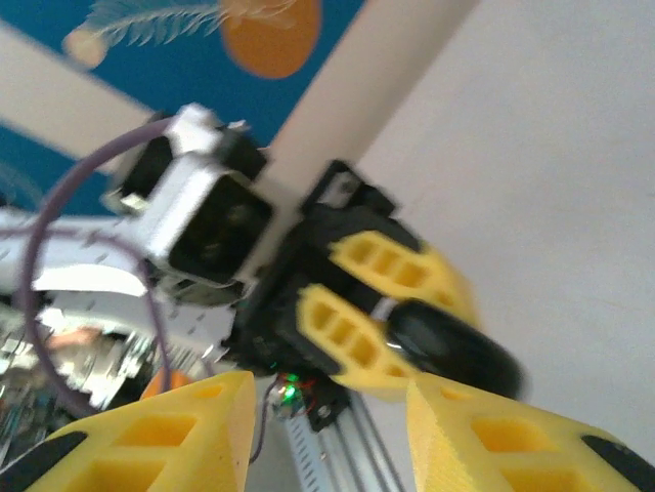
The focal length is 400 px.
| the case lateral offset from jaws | right 37 mm |
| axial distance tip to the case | 24 mm |
